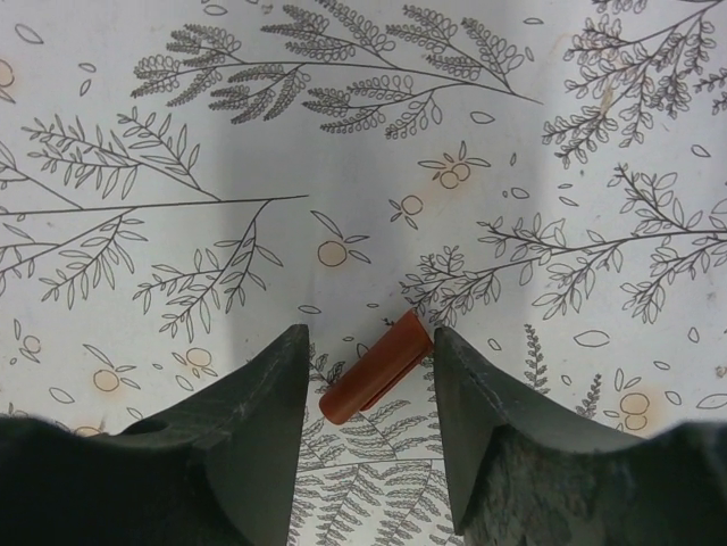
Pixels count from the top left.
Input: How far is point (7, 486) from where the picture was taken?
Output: approx. 3.3 cm
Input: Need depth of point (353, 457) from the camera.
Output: approx. 16.4 cm
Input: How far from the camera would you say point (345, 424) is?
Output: approx. 16.1 cm
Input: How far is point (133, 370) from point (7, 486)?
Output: approx. 14.0 cm
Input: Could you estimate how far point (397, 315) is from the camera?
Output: approx. 15.1 cm
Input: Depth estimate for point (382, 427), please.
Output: approx. 16.1 cm
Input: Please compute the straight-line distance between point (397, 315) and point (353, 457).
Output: approx. 5.3 cm
